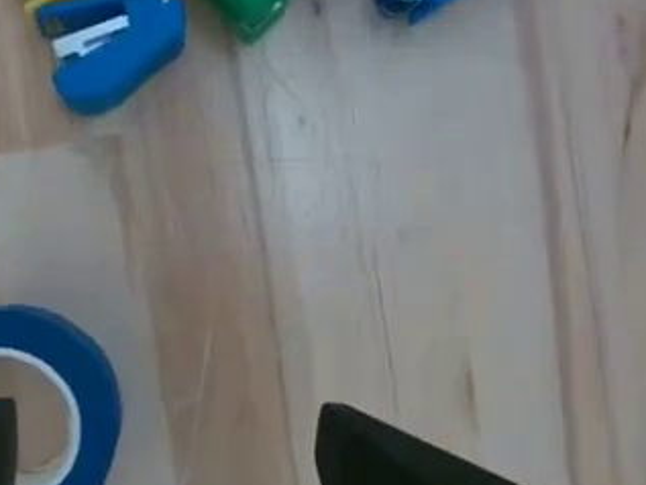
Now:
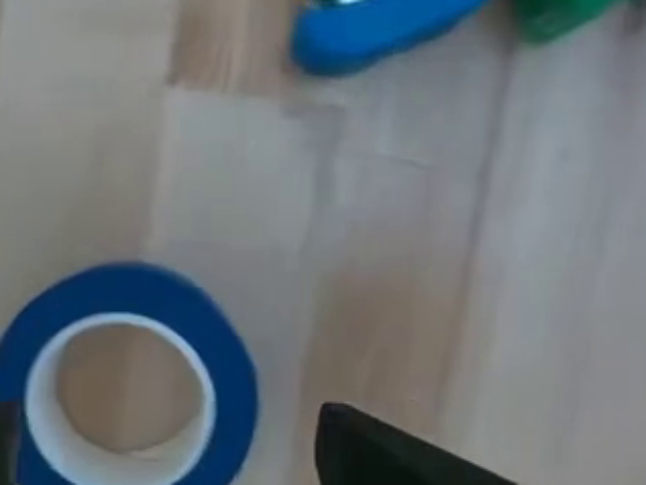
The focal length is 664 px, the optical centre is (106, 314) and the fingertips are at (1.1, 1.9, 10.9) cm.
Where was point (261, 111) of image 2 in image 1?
[55, 156]
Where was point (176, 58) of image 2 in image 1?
out of view
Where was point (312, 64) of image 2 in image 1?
[82, 108]
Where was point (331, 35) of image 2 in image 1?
[79, 84]
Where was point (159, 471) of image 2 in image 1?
[48, 477]
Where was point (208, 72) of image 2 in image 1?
[5, 137]
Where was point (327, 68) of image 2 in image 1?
[94, 108]
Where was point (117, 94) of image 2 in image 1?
out of view
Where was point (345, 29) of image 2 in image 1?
[89, 76]
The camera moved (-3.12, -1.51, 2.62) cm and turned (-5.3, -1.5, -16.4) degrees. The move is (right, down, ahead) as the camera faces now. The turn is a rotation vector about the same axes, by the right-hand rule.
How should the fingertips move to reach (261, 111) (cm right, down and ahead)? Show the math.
Match in image 1: (55, 156)
Lens distortion: small
Corrected for the turn = (55, 156) rotated by (5.3, 1.5, 16.4) degrees = (128, 85)
Disparity in x = 128 - 261 = -133 px
Pixels from centre = 128 - 106 = 22 px
Depth = (focal length * move right - pixels from centre * move ahead) / disparity = (664 * (-3.12) - 22 * 2.62) / (-133) = (-2071.68 - 57.64) / (-133) = -2129.32 / (-133) = 16.0 cm
Right of the camera = (x - centre x) * depth / focal length = (261 - 106) * 16.0 / 664 = 3.7 cm
Down from the camera = (y - centre y) * depth / focal length = (111 - 314) * 16.0 / 664 = -4.9 cm
From the fingertips = (right, down, depth) - fingertips = (3.7, -4.9, 16.0) - (1.1, 1.9, 10.9) = (2.6, -6.8, 5.1) cm
Is that point where the fingertips would close? no
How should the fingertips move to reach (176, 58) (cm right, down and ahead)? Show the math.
Match in image 1: out of view, so can't triangulate
Estimated depth: about 16.0 cm
Right of the camera = (x - centre x) * depth / focal length = (176 - 106) * 16.0 / 664 = 1.7 cm
Down from the camera = (y - centre y) * depth / focal length = (58 - 314) * 16.0 / 664 = -6.2 cm
From the fingertips = (right, down, depth) - fingertips = (1.7, -6.2, 16.0) - (1.1, 1.9, 10.9) = (0.6, -8.1, 5.1) cm
Is that point where the fingertips would close? no
